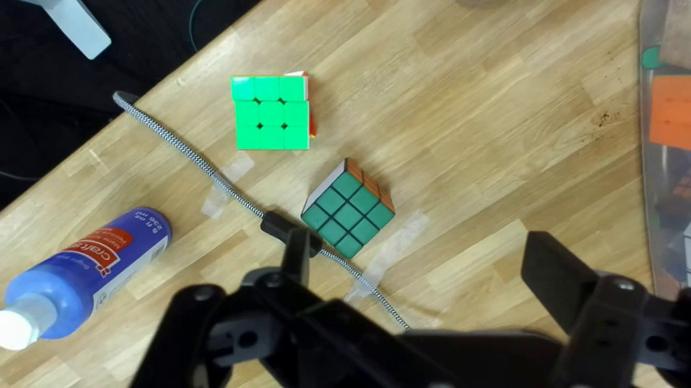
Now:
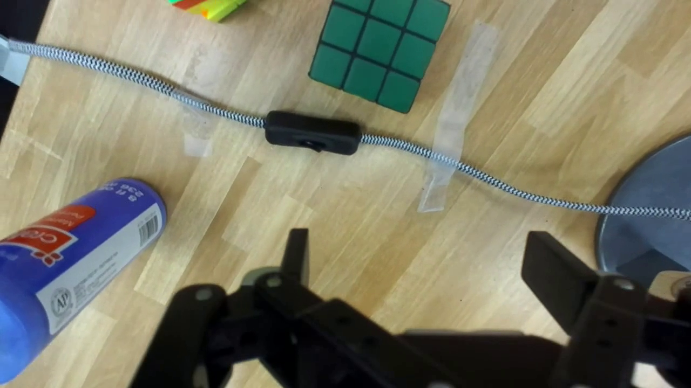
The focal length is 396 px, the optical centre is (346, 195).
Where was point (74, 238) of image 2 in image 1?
[118, 259]
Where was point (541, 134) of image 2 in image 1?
[433, 290]
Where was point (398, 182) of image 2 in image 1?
[332, 283]
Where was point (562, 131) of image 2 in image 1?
[445, 293]
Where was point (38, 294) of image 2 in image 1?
[93, 295]
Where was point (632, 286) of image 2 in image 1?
on the gripper
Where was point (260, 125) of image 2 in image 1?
[259, 215]
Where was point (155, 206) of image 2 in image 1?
[166, 237]
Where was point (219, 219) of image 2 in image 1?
[204, 259]
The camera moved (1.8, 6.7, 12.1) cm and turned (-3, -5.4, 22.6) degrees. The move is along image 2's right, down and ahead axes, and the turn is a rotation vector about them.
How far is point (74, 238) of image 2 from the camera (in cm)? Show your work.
Same point in image 1: (118, 259)
Lens distortion: small
Corrected for the turn = (118, 259) rotated by (3, 5.4, -22.6) degrees = (202, 307)
Disparity in x = 202 - 74 = 128 px
Pixels from centre = 202 - 346 = -144 px
Depth = (focal length * move right - pixels from centre * move ahead) / disparity = (396 * 1.8 - (-144) * 12.1) / 128 = (712.8 - (-1742.4)) / 128 = 2455.2 / 128 = 19.2 cm
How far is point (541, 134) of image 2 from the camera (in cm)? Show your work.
Same point in image 1: (433, 290)
Lens distortion: small
Corrected for the turn = (433, 290) rotated by (3, 5.4, -22.6) degrees = (498, 223)
Disparity in y = 223 - 134 = 89 px
Pixels from centre = 223 - 195 = 28 px
Depth = (focal length * move down - pixels from centre * move ahead) / disparity = (396 * 6.7 - 28 * 12.1) / 89 = (2653.2 - 338.8) / 89 = 2314.4 / 89 = 26.0 cm
